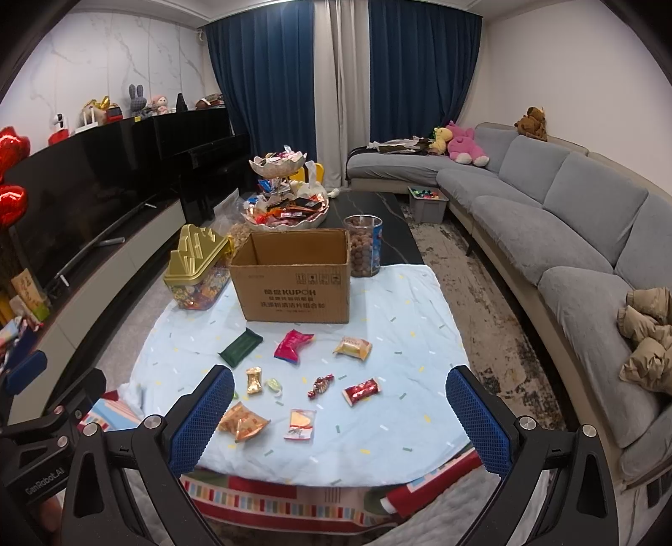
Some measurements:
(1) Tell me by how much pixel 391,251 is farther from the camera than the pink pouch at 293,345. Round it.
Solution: 0.32 metres
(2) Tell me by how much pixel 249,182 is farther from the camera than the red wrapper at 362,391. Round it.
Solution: 2.30 metres
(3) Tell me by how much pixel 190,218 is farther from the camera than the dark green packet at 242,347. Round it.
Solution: 1.38 metres
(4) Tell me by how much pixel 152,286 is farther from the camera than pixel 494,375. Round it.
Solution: 0.61 metres
